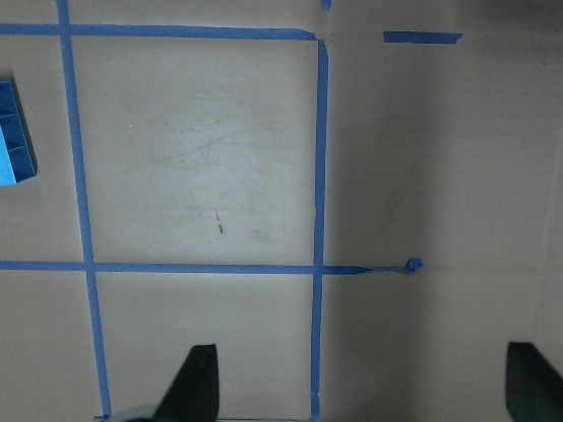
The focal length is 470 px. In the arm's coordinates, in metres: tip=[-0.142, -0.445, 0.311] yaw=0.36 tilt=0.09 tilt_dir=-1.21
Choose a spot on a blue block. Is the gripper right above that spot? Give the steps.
Blue block: pixel (16, 163)
Going straight down, the gripper lands at: (342, 172)
Error right in the picture ≈ -0.314 m
Error up in the picture ≈ 0.018 m
Picture right, in the arm's axes = (cos(yaw), sin(yaw)) = (cos(0.36), sin(0.36)) = (0.936, 0.352)
Picture up, in the arm's axes = (-sin(yaw), cos(yaw)) = (-0.352, 0.936)
Move = error right * picture right + error up * picture up = -0.314 * (0.936, 0.352) + 0.018 * (-0.352, 0.936) = (-0.300, -0.094) m
Goal = tip + move = (-0.142, -0.445) + (-0.300, -0.094) = (-0.442, -0.539) m
Length of the move = sqrt((-0.300)^2 + (-0.094)^2) = 0.314 m
Lined up (within 0.02 m)? 0.314 >= 0.02, so no
